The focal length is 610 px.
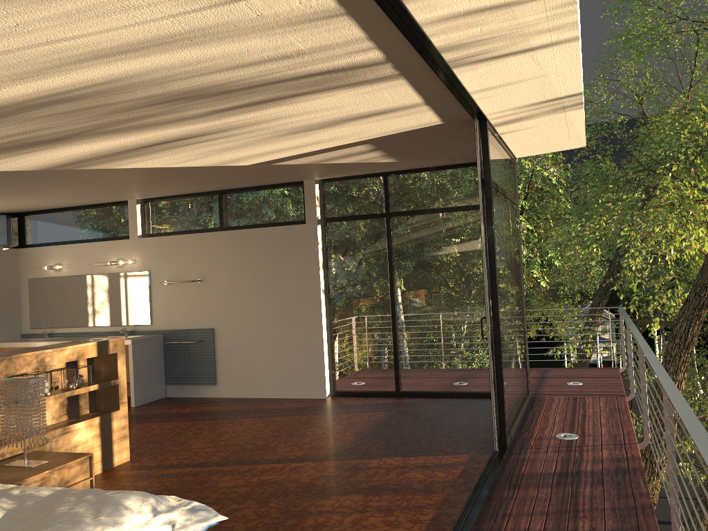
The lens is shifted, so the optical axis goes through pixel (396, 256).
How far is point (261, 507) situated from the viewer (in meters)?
3.68

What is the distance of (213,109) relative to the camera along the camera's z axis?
3.34m

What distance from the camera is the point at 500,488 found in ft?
12.3

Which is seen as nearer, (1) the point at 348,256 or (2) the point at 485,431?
(2) the point at 485,431

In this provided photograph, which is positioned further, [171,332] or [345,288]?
[171,332]

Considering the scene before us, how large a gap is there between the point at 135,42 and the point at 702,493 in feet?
47.5

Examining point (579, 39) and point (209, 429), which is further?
point (209, 429)

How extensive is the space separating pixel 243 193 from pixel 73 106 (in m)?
4.39

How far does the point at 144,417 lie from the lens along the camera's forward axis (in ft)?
21.0

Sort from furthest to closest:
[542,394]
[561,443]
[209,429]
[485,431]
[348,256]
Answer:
[348,256]
[542,394]
[209,429]
[485,431]
[561,443]

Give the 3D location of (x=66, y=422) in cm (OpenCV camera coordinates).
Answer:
(-242, 122, 447)

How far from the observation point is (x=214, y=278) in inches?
288

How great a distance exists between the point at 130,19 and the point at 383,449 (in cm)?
355

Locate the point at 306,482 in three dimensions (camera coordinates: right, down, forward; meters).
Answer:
(-0.60, 1.51, 4.08)

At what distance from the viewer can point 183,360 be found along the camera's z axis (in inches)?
292

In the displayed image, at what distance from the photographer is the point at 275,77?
10.1ft

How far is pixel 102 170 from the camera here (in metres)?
4.05

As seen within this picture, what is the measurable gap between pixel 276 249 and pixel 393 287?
146cm

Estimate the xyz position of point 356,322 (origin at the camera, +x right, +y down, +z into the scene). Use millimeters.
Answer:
(-454, 744, 6867)

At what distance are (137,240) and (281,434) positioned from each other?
365 centimetres

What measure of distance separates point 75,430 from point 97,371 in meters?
0.59

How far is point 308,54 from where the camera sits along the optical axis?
290cm

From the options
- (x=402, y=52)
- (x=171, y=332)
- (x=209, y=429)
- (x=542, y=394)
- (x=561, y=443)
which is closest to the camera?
(x=402, y=52)
